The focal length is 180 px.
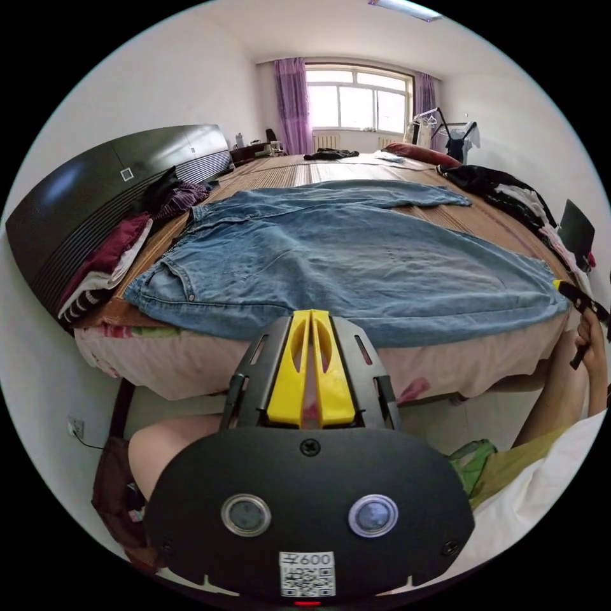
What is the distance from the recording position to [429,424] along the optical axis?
790 mm

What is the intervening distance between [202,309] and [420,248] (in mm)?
514

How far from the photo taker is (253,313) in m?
0.297

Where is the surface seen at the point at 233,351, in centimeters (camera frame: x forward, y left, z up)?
(30.5, 13.6, -7.3)

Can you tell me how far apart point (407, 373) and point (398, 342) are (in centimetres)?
8.7

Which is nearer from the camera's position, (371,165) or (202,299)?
(202,299)

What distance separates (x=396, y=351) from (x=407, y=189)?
0.900 metres

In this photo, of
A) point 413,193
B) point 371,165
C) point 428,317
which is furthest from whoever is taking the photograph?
point 371,165

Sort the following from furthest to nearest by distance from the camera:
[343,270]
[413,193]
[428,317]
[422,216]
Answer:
[413,193]
[422,216]
[343,270]
[428,317]

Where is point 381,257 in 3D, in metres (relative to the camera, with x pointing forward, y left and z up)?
(0.373, -0.162, 0.121)

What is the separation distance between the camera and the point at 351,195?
0.628 metres

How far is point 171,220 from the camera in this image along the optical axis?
0.767 meters

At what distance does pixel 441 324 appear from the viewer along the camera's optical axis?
25.7cm

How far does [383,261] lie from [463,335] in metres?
0.221

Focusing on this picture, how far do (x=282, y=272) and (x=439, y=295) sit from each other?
32.0 cm

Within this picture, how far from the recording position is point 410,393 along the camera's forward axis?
32.5 cm

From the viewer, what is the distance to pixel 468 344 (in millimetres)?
266

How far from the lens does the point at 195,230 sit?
504 mm

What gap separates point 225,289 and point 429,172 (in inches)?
71.95

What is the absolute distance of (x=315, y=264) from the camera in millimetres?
359

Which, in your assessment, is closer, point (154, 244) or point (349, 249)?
point (349, 249)

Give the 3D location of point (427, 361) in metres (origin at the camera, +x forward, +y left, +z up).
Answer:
(0.282, -0.218, -0.093)

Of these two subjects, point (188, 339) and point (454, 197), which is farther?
point (454, 197)
